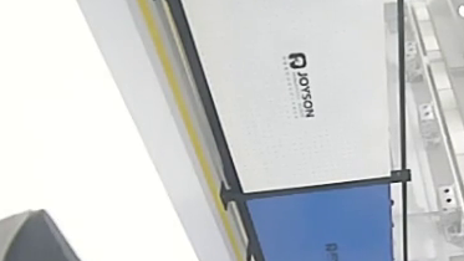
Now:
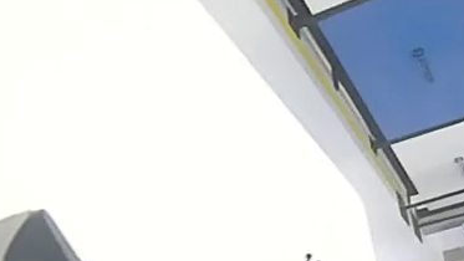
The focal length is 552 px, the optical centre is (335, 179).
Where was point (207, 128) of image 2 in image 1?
out of view
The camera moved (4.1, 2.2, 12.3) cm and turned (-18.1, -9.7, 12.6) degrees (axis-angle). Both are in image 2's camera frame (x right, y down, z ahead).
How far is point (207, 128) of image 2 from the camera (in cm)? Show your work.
Same point in image 1: out of view, so can't triangulate
Depth by eye: about 47.2 cm
